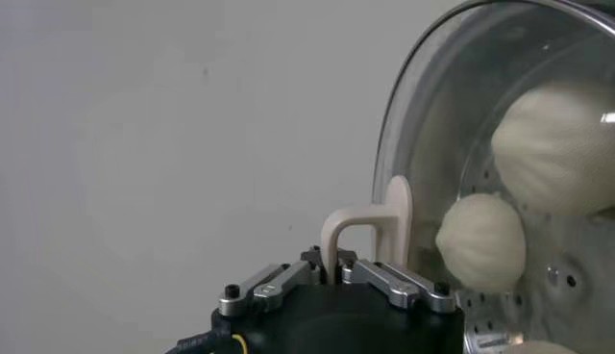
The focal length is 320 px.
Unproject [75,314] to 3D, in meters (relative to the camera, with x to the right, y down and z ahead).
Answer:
(-0.376, 0.213, 0.508)

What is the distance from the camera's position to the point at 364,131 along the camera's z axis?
19.02 inches

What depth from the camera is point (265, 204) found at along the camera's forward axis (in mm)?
492

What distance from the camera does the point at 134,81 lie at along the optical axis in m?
0.468

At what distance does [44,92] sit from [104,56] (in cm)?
10.7

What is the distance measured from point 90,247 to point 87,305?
9.6 centimetres

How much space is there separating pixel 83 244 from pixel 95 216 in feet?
0.168

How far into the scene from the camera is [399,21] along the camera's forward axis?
0.465 meters

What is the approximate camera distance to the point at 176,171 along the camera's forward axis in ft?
1.585

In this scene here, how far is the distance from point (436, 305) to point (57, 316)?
0.609 meters

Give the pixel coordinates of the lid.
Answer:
(452, 115)

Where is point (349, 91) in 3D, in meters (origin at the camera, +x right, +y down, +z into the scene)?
(0.062, -0.135, 0.475)

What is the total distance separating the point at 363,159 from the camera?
488 millimetres

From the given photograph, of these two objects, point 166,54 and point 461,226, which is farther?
point 166,54

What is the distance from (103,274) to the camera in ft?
1.651

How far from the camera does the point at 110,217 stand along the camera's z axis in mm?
493
